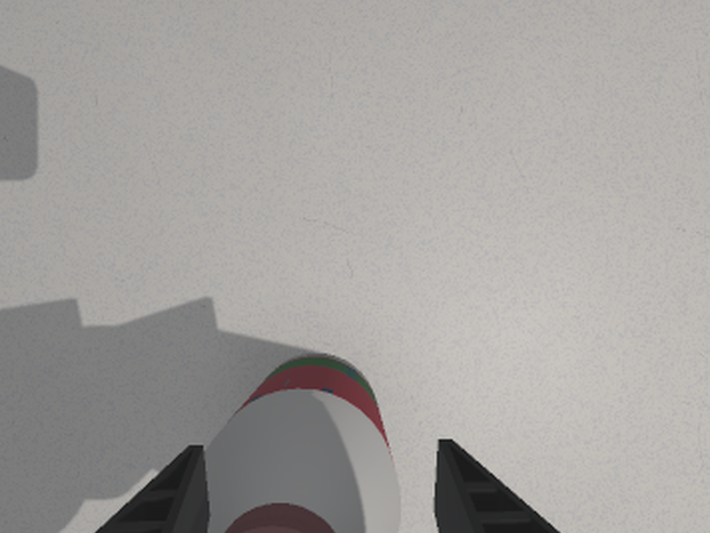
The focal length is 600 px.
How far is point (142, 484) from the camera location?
29.2cm

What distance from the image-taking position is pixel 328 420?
168 millimetres

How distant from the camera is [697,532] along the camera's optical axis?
11.63 inches

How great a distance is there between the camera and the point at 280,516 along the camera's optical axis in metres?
0.126

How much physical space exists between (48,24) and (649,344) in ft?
1.118

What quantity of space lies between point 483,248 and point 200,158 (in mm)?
148

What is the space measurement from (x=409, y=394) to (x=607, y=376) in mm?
97

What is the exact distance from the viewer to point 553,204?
30.0 cm

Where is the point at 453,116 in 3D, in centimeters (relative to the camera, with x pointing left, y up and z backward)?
(-4.9, 7.5, -30.1)

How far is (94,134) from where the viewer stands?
0.298 m

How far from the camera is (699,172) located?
30.1cm

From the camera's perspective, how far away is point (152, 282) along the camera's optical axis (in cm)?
29.5

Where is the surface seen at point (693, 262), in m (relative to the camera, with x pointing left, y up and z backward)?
(-0.166, 0.002, -0.300)
